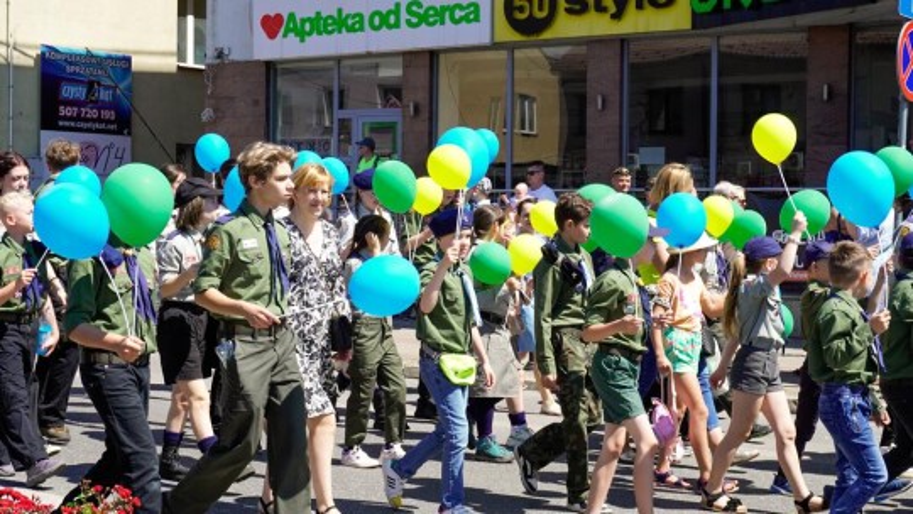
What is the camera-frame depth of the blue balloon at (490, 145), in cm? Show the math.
Edges: (478, 128), (494, 162)
True span across the line of sight ≈ 25.5 cm
Apparent span = sqrt((494 - 478)^2 + (162 - 128)^2) = 38 px
Focal length ≈ 1510 px
Depth = focal length * true span / apparent span = 1510 * 25.5 / 38 = 1013.3 cm
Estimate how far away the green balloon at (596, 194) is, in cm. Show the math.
Edges: (576, 191), (616, 191)
True span across the line of sight ≈ 22.2 cm
Apparent span = 616 - 576 = 40 px
Depth = focal length * true span / apparent span = 1510 * 22.2 / 40 = 838.0 cm
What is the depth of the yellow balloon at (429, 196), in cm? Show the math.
Edges: (427, 176), (427, 215)
True span across the line of sight ≈ 23.5 cm
Apparent span = 215 - 176 = 39 px
Depth = focal length * true span / apparent span = 1510 * 23.5 / 39 = 909.9 cm
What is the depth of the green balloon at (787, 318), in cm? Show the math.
Edges: (782, 302), (787, 339)
True span across the line of sight ≈ 22.1 cm
Apparent span = sqrt((787 - 782)^2 + (339 - 302)^2) = 37 px
Depth = focal length * true span / apparent span = 1510 * 22.1 / 37 = 901.9 cm
